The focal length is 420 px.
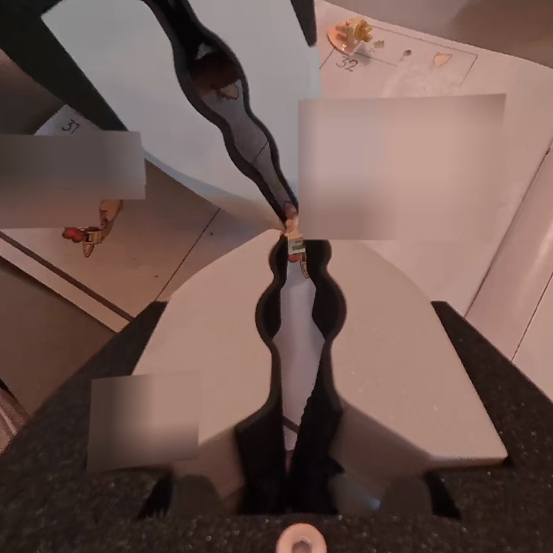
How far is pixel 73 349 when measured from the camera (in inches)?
6.38

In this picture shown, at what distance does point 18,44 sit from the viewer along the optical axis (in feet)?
0.380

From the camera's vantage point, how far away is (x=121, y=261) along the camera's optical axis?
0.556ft

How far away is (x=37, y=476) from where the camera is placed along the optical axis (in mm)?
64

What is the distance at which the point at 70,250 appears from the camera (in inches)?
6.92

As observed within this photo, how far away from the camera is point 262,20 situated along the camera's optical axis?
0.117 m

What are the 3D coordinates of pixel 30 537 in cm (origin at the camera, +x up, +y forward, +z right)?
(-3.4, 5.7, -3.1)

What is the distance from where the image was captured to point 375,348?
81 millimetres

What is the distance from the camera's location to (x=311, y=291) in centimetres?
15.1

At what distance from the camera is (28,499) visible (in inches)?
2.42
